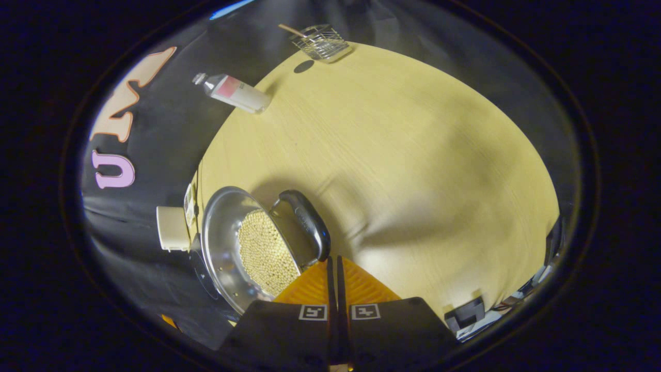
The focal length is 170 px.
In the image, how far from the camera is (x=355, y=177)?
0.643ft

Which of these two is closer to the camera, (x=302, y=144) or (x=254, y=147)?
(x=302, y=144)

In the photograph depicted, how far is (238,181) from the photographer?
321 mm

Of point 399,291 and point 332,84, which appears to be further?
point 332,84

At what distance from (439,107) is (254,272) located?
1.361 feet

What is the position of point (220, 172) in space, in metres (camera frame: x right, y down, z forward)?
(-0.301, -0.056, 0.376)

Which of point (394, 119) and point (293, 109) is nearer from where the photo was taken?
point (394, 119)

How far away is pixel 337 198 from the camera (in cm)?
20.4

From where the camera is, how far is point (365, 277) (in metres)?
0.102

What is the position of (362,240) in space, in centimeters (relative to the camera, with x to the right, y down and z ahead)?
(3.6, 6.6, 18.2)

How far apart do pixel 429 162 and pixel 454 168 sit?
0.030m

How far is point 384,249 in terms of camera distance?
0.552ft

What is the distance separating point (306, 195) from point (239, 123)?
0.331 metres

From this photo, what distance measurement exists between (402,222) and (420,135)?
0.378 feet

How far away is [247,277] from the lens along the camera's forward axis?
254 mm

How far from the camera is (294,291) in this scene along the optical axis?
0.085 meters

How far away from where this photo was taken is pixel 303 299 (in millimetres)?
77

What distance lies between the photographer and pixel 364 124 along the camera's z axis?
0.646 ft

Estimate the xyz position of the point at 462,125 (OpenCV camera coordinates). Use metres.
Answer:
(0.157, -0.088, 0.136)

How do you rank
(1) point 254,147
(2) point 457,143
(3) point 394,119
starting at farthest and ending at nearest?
(1) point 254,147 → (3) point 394,119 → (2) point 457,143

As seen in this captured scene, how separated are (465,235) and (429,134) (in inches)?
5.30

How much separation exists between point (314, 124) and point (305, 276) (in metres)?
0.229

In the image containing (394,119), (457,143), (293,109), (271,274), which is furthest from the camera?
(293,109)
